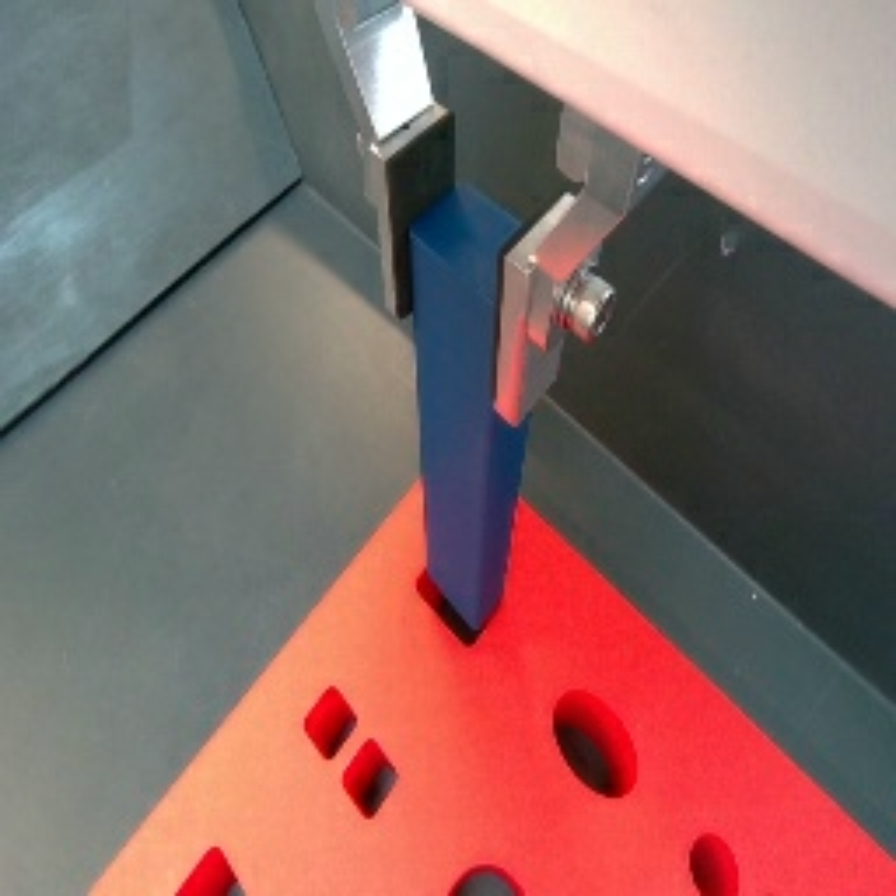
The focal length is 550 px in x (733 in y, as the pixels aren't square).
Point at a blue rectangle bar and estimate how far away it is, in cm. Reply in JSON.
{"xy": [470, 463], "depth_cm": 16.8}
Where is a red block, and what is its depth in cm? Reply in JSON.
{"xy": [323, 799], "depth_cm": 22.0}
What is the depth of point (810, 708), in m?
0.270
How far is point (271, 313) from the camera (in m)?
0.399
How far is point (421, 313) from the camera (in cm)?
14.6
